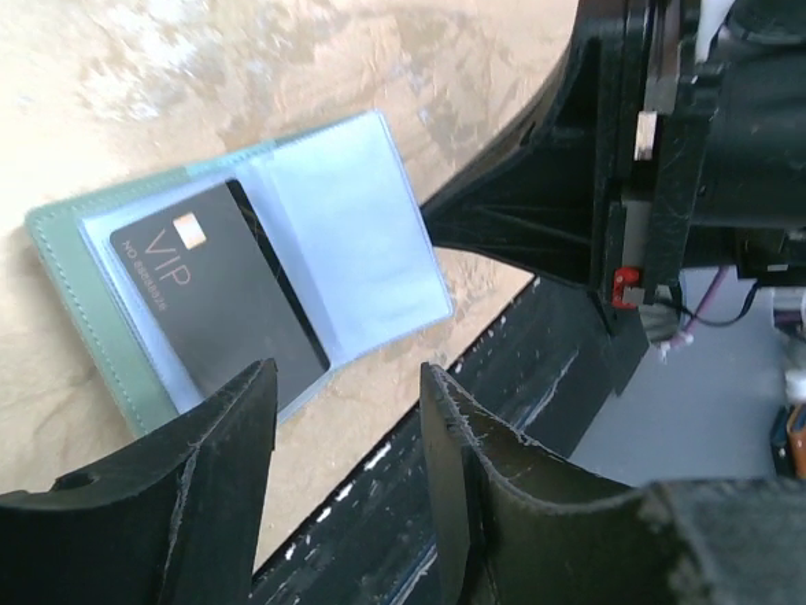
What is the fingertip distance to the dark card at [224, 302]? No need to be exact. roughly 0.07 metres
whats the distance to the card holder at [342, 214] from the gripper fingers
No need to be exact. roughly 0.09 metres
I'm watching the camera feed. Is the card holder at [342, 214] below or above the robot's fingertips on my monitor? above
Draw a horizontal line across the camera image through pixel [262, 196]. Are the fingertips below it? yes
